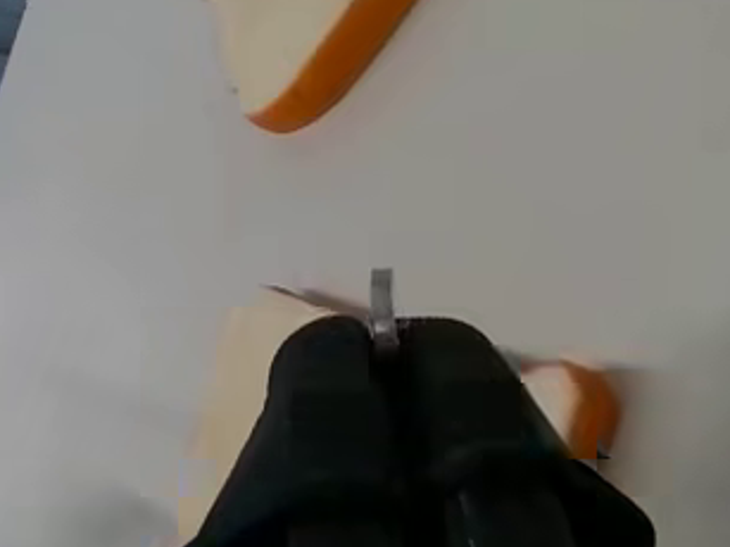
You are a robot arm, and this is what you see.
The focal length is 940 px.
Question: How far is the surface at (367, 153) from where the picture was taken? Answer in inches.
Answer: Approximately 9.8 inches.

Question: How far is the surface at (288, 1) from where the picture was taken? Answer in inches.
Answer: Approximately 10.8 inches.

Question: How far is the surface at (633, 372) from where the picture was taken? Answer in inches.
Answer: Approximately 6.4 inches.

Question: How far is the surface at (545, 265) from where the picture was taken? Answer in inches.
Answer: Approximately 7.4 inches.

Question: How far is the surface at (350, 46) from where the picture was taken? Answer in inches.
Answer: Approximately 9.9 inches.

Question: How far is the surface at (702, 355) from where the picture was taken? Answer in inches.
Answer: Approximately 6.1 inches.

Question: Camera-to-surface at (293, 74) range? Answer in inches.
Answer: Approximately 10.2 inches.

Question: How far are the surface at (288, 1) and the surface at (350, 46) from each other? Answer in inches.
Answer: Approximately 1.4 inches.

